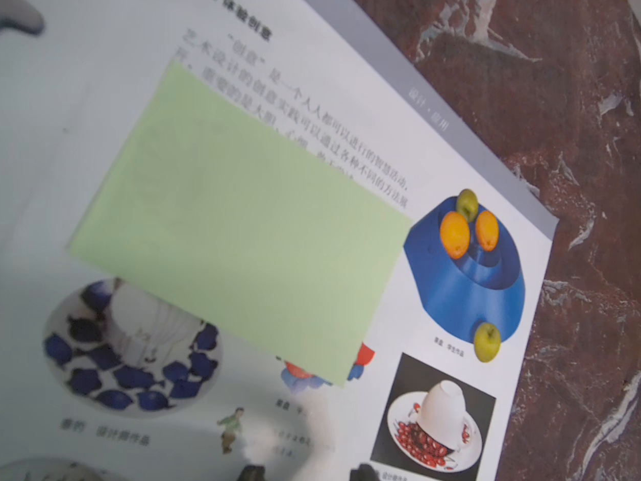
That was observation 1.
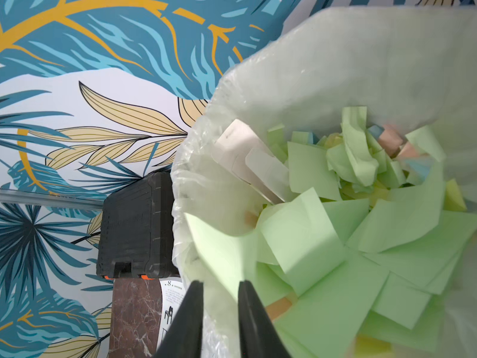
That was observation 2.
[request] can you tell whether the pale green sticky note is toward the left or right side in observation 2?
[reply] right
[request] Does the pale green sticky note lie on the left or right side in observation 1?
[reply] left
